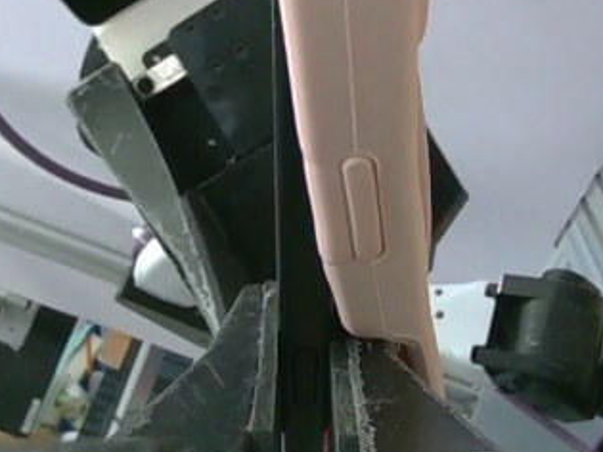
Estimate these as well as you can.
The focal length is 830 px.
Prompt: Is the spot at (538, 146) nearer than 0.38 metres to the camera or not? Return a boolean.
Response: false

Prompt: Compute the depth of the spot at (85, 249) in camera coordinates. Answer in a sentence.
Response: It's roughly 0.887 metres from the lens.

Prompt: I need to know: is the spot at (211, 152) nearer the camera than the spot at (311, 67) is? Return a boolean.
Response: false

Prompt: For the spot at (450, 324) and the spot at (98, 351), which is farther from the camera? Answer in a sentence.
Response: The spot at (98, 351), it's more distant.

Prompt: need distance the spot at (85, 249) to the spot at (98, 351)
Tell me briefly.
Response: ~2.994 metres

